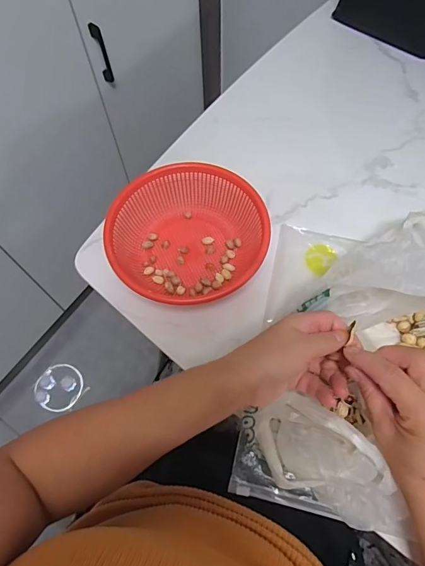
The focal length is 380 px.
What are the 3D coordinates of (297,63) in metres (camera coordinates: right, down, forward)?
(0.140, -0.361, 0.627)

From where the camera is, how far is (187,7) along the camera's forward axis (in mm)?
934

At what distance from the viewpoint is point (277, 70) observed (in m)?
0.62

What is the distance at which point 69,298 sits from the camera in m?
1.15

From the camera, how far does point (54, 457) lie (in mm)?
293

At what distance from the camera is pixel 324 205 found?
19.49 inches

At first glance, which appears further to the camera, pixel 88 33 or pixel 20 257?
pixel 20 257

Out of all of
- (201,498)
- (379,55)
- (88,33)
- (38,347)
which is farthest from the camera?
(38,347)

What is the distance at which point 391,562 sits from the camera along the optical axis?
0.45 metres

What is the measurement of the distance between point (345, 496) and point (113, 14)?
0.91m

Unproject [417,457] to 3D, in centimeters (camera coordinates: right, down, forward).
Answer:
(15.0, 12.8, 27.9)

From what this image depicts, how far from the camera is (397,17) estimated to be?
604 millimetres

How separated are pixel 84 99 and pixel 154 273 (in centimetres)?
59.4

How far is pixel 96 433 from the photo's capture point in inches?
11.85

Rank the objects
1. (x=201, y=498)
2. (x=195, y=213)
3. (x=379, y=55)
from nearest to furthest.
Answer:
1. (x=201, y=498)
2. (x=195, y=213)
3. (x=379, y=55)

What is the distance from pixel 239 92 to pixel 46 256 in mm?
684

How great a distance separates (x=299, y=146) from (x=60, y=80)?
0.54 metres

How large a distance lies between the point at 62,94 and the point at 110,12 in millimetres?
185

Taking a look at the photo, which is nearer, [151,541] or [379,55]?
[151,541]

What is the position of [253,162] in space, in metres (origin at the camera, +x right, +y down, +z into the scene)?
(0.057, -0.170, 0.536)

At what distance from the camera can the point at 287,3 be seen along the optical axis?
1030mm

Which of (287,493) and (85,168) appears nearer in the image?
(287,493)

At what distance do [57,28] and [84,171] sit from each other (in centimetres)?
32.8
